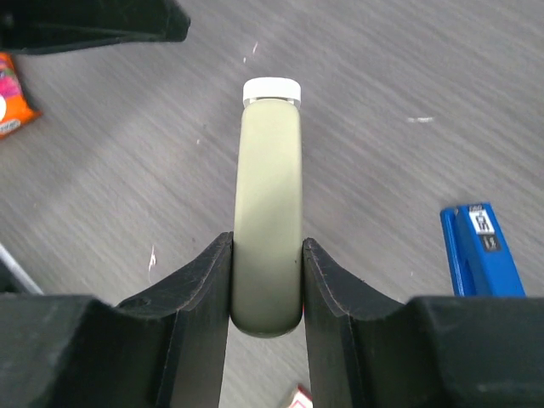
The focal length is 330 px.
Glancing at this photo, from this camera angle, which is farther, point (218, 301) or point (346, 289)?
point (218, 301)

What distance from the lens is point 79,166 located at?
0.351 m

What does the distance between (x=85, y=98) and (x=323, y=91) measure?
10.29 inches

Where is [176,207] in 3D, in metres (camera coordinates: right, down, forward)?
(-0.096, 0.004, 0.329)

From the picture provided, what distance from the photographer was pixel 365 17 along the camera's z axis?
34.5cm

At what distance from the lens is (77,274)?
12.91 inches

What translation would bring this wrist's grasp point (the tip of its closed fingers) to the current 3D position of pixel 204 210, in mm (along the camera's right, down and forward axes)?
(-64, -11, 176)

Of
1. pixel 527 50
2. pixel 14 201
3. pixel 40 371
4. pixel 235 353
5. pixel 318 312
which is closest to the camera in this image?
pixel 40 371

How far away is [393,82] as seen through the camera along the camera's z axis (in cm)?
32.7

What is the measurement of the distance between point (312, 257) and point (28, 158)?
379mm

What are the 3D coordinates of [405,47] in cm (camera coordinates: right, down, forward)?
(13.4, -15.8, 33.3)

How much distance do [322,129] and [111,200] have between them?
0.738 ft

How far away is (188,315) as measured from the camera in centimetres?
6.9

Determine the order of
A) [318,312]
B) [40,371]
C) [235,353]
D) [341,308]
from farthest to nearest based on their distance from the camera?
1. [235,353]
2. [318,312]
3. [341,308]
4. [40,371]

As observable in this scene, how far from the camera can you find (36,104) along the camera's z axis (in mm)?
373

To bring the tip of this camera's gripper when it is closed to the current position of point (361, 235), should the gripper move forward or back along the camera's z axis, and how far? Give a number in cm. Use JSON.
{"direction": "forward", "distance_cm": 15.4}

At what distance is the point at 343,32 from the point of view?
1.129 feet

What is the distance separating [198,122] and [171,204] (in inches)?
3.50

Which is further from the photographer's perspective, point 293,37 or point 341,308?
point 293,37

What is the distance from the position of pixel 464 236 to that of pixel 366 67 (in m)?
0.187

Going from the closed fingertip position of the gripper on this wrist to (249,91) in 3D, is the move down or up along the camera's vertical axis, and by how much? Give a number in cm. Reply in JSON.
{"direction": "up", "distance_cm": 7.1}

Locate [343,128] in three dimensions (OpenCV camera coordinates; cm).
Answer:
(6.9, -7.3, 32.4)

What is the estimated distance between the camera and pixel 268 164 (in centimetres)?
13.9

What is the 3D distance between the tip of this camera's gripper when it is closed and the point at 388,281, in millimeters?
184

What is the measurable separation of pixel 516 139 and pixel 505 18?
12.7 cm

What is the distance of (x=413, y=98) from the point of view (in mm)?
322

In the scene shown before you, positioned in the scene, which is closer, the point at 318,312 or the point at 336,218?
the point at 318,312
